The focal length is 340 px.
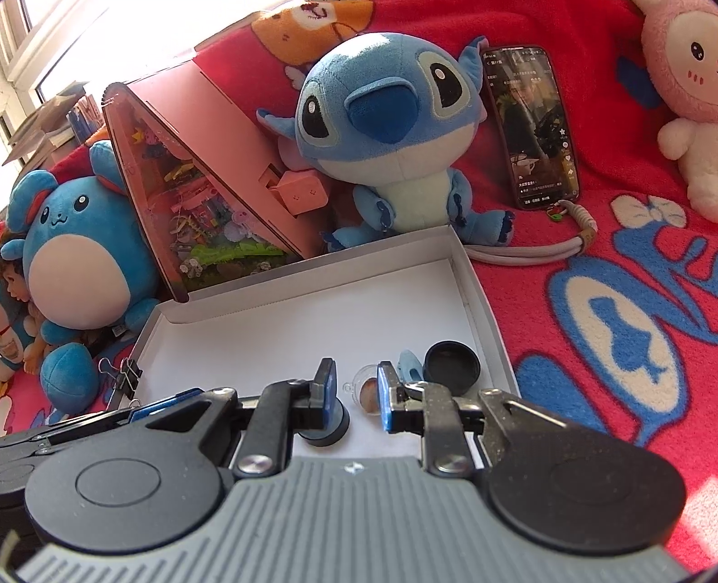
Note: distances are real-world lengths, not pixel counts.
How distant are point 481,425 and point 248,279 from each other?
0.25 m

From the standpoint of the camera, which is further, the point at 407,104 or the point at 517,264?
the point at 517,264

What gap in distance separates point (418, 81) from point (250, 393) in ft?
0.81

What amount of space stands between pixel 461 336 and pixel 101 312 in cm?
36.5

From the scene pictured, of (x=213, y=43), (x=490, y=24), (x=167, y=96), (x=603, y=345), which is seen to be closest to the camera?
(x=603, y=345)

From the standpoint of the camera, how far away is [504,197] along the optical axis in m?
0.30

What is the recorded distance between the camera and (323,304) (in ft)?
0.92

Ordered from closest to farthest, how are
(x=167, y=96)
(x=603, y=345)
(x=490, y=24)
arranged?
1. (x=603, y=345)
2. (x=167, y=96)
3. (x=490, y=24)

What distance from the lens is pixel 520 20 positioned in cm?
22.1

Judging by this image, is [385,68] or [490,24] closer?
[385,68]

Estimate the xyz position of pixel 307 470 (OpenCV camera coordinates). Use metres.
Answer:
(-0.009, 0.033, 0.055)

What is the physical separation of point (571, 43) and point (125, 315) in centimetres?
56.8

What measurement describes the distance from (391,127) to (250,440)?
0.662 feet

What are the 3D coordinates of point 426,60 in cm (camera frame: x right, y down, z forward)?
(4.7, -15.8, 19.0)

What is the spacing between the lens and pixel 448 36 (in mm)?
246

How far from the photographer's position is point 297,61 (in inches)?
10.66

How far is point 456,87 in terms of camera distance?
0.663 feet

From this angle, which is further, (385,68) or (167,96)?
(167,96)

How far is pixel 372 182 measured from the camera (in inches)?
9.76

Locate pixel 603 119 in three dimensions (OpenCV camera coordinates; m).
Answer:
(0.259, -0.180, 0.251)

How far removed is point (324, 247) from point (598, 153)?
30.3 centimetres

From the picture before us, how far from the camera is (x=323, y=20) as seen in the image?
246mm

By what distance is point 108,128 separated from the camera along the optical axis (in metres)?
0.20
